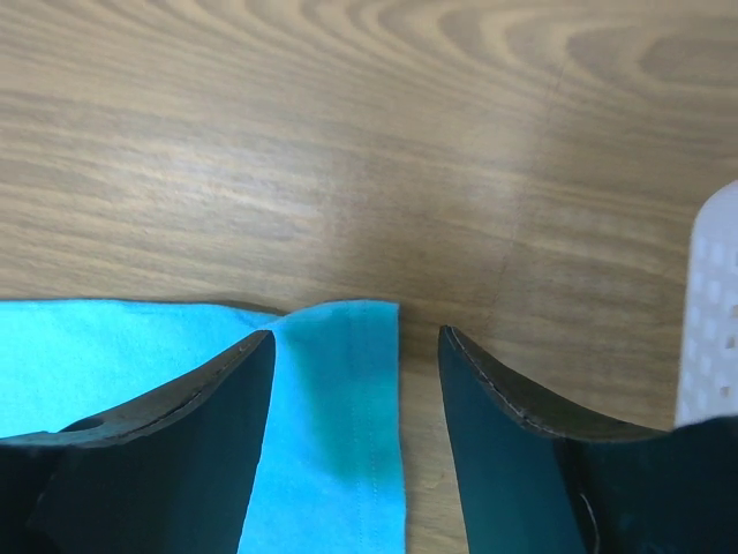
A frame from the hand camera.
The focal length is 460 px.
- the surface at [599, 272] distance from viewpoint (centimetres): 15.8
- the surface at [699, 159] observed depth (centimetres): 14.7
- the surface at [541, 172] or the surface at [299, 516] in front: surface at [541, 172]
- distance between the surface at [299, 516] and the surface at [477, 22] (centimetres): 19.6
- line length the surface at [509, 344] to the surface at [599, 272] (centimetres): 4.0
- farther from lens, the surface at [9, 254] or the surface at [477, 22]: surface at [9, 254]
